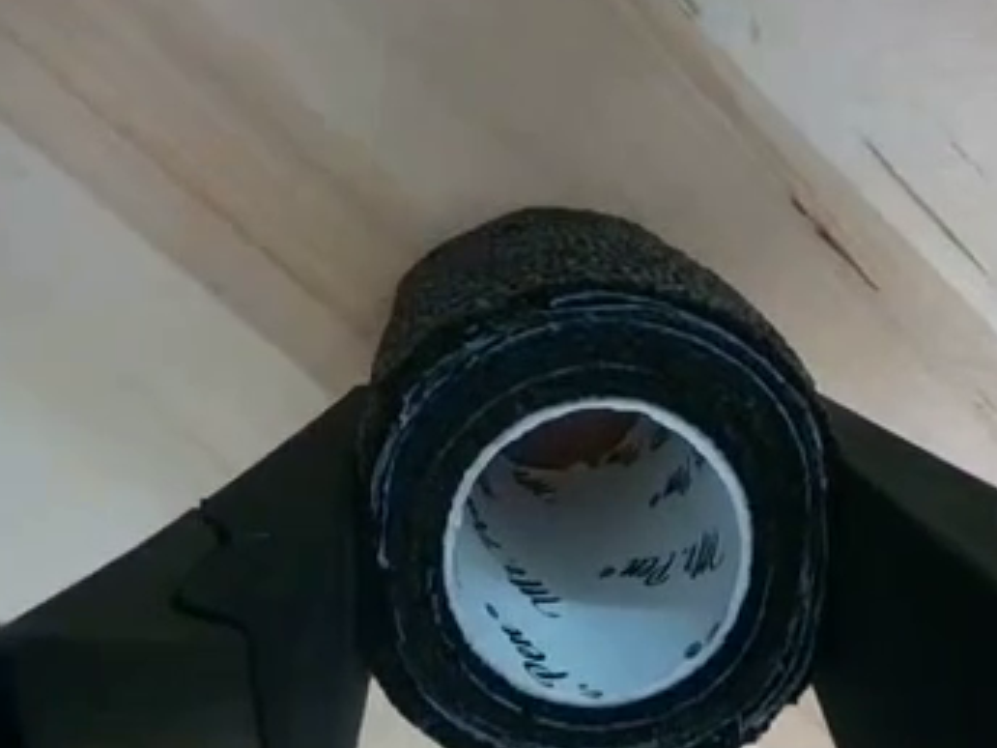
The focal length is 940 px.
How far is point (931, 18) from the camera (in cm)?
12.6
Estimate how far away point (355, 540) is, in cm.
8.2
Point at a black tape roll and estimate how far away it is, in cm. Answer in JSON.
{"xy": [557, 311], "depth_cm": 8.0}
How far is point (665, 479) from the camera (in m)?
0.116
